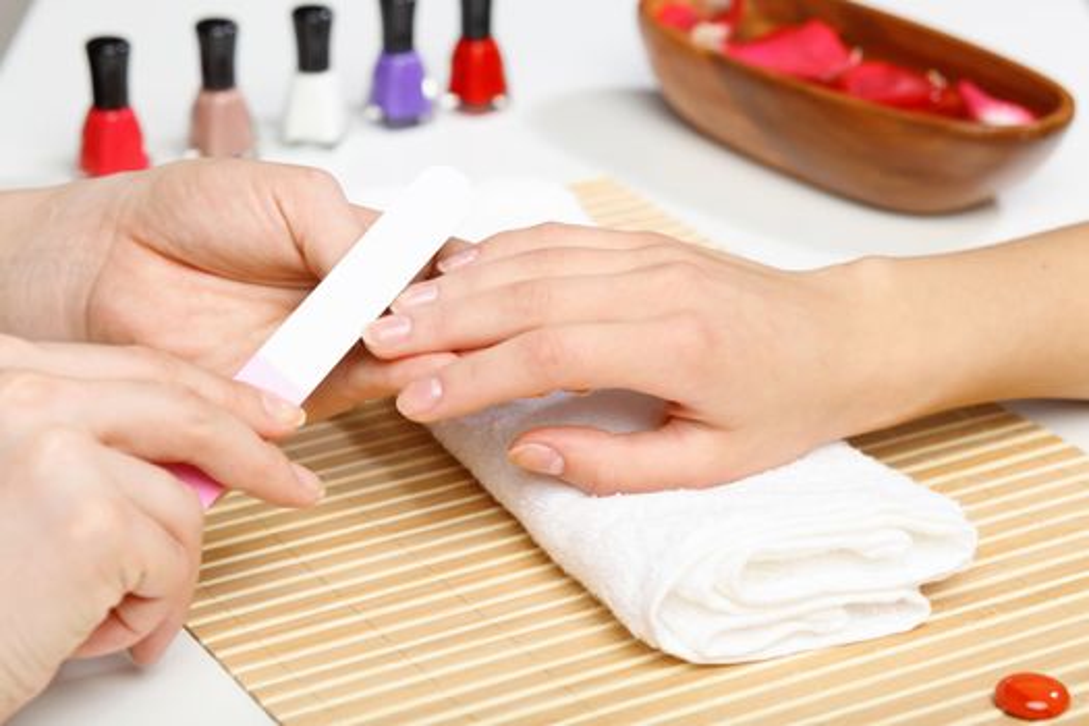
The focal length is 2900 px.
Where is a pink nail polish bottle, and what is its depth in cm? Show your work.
Location: (220, 96)
Edges: (214, 19), (222, 154)
Span in pixels = √((222 - 214)² + (154 - 19)²) = 135 px
True span ≈ 6.8 cm
Distance = focal length · true span / span in pixels = 2900 · 6.8 / 135 = 146.1 cm
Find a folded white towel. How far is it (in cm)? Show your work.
Location: (718, 536)
Edges: (357, 196), (909, 627)
Span in pixels = √((909 - 357)² + (627 - 196)²) = 700 px
True span ≈ 26.5 cm
Distance = focal length · true span / span in pixels = 2900 · 26.5 / 700 = 109.8 cm
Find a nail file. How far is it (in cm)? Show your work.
Location: (353, 295)
Edges: (187, 482), (461, 175)
Span in pixels = √((461 - 187)² + (482 - 175)²) = 411 px
True span ≈ 16.0 cm
Distance = focal length · true span / span in pixels = 2900 · 16.0 / 411 = 112.9 cm
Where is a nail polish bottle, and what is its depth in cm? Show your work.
Location: (110, 113)
Edges: (108, 38), (113, 173)
Span in pixels = √((113 - 108)² + (173 - 38)²) = 135 px
True span ≈ 6.7 cm
Distance = focal length · true span / span in pixels = 2900 · 6.7 / 135 = 143.9 cm
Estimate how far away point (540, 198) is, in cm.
132.2
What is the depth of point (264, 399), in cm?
109.4
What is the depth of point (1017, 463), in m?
1.21
